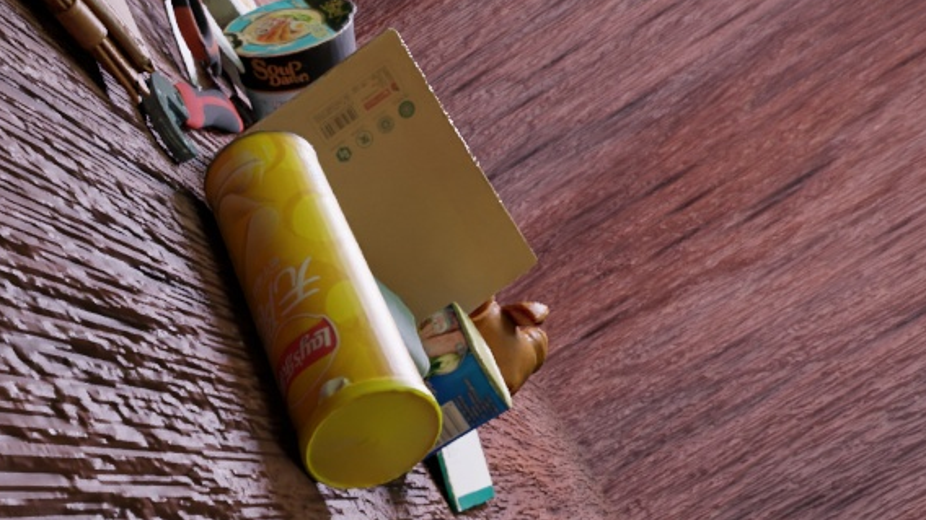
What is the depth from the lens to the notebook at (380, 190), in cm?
102.3
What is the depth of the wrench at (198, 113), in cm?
96.9
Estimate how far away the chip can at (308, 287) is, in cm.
79.2
